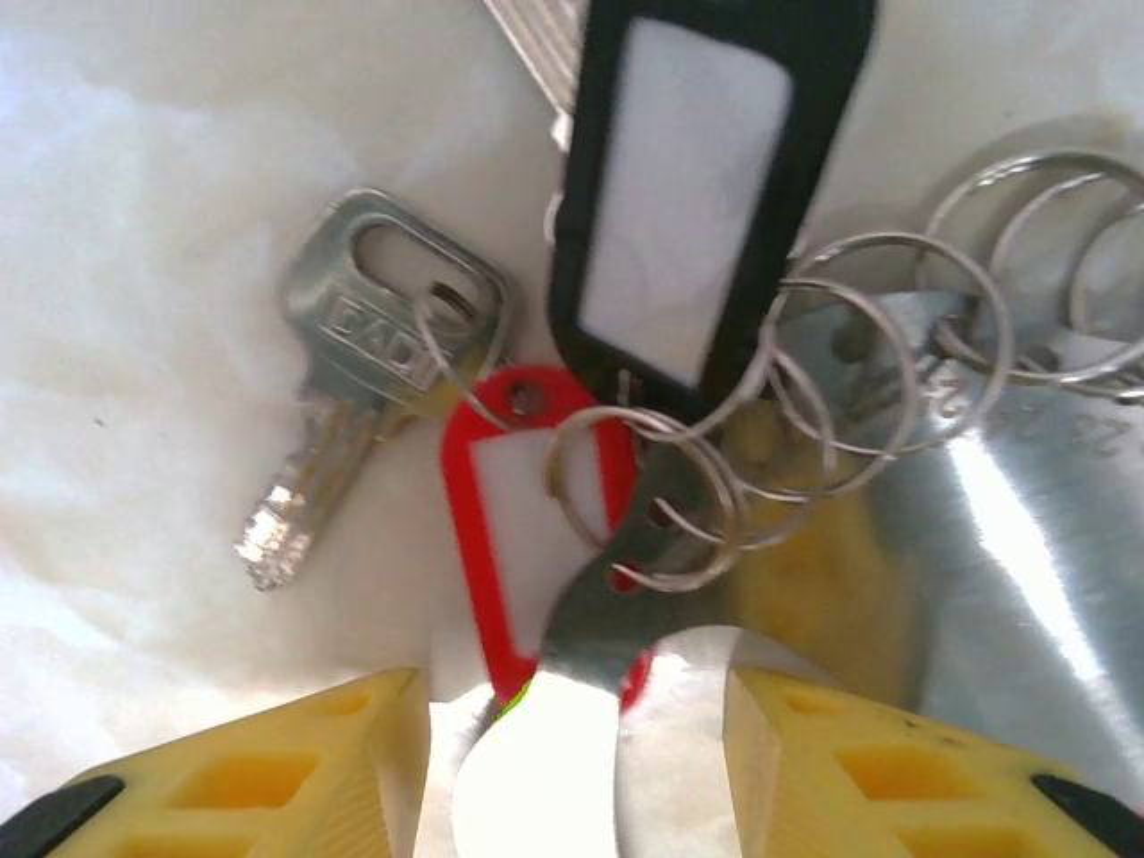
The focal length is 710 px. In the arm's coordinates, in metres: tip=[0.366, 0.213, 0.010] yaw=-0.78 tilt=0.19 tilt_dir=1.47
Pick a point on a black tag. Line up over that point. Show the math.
Black tag: pixel (708, 179)
Where the gripper would land: (577, 702)
Gap right in the image ≈ 0.012 m
Gap up in the image ≈ 0.064 m
Image right, in the arm's axes = (cos(yaw), sin(yaw)) = (cos(-0.78), sin(-0.78)) = (0.711, -0.703)
Image up, in the arm's axes = (-sin(yaw), cos(yaw)) = (0.703, 0.711)
Move = gap right × image right + gap up × image up = 0.012 × (0.711, -0.703) + 0.064 × (0.703, 0.711) = (0.054, 0.037) m
Target = tip + move = (0.366, 0.213) + (0.054, 0.037) = (0.420, 0.250) m
Length of the move = √(0.054² + 0.037²) = 0.065 m
Lined up before the move (within 0.02 m)? 0.065 ≥ 0.02, so no
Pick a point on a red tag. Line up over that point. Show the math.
Red tag: pixel (513, 537)
Where the gripper would land: (577, 702)
Gap right in the image ≈ -0.008 m
Gap up in the image ≈ 0.025 m
Image right, in the arm's axes = (cos(yaw), sin(yaw)) = (cos(-0.78), sin(-0.78)) = (0.711, -0.703)
Image up, in the arm's axes = (-sin(yaw), cos(yaw)) = (0.703, 0.711)
Move = gap right × image right + gap up × image up = -0.008 × (0.711, -0.703) + 0.025 × (0.703, 0.711) = (0.012, 0.023) m
Target = tip + move = (0.366, 0.213) + (0.012, 0.023) = (0.378, 0.236) m
Length of the move = √(0.012² + 0.023²) = 0.026 m
Lined up before the move (within 0.02 m)? 0.026 ≥ 0.02, so no
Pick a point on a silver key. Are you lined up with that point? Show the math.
Silver key: pixel (360, 349)
Where the gripper would land: (577, 702)
Gap right in the image ≈ -0.025 m
Gap up in the image ≈ 0.047 m
Image right, in the arm's axes = (cos(yaw), sin(yaw)) = (cos(-0.78), sin(-0.78)) = (0.711, -0.703)
Image up, in the arm's axes = (-sin(yaw), cos(yaw)) = (0.703, 0.711)
Move = gap right × image right + gap up × image up = -0.025 × (0.711, -0.703) + 0.047 × (0.703, 0.711) = (0.015, 0.051) m
Target = tip + move = (0.366, 0.213) + (0.015, 0.051) = (0.381, 0.264) m
Length of the move = √(0.015² + 0.051²) = 0.053 m
Lined up (within 0.02 m)? 0.053 ≥ 0.02, so no
